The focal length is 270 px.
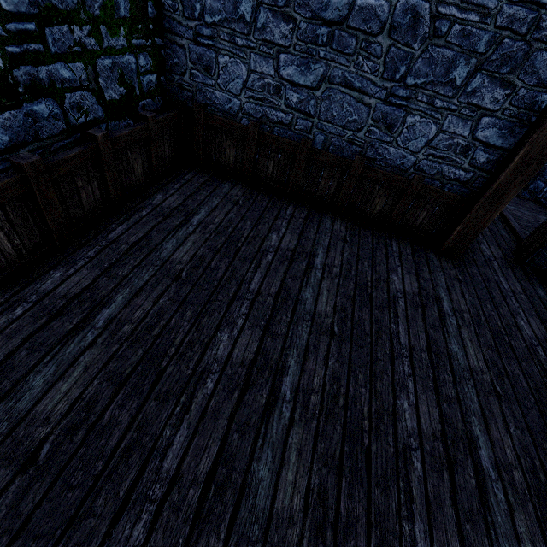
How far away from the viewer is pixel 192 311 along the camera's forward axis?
121 inches

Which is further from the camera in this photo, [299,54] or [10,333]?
[299,54]

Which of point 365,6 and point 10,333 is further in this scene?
point 365,6

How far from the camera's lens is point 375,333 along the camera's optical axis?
11.2 ft

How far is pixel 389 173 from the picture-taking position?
15.0 ft

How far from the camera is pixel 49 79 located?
9.41ft

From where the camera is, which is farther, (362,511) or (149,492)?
(362,511)

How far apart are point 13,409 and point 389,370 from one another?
3.45m

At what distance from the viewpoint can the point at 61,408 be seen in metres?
2.19

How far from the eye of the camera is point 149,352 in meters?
2.65

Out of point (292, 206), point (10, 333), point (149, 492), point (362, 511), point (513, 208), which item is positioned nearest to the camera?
point (149, 492)

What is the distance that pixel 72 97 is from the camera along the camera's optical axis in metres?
3.17

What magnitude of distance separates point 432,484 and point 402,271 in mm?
2893

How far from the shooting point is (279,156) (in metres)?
4.93

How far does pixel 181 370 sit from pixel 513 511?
316cm

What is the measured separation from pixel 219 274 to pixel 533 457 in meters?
3.85

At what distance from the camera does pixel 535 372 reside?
3.52m

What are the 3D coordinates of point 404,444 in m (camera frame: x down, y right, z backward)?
(1.60, 1.22, -2.55)

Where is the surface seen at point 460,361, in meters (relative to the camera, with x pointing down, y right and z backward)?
(1.09, 2.30, -3.38)

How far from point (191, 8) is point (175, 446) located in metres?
5.46

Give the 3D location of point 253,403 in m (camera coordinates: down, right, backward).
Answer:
(1.20, -0.19, -2.52)

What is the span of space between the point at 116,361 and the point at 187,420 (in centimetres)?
87

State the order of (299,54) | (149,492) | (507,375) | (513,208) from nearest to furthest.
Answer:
(149,492) → (507,375) → (299,54) → (513,208)
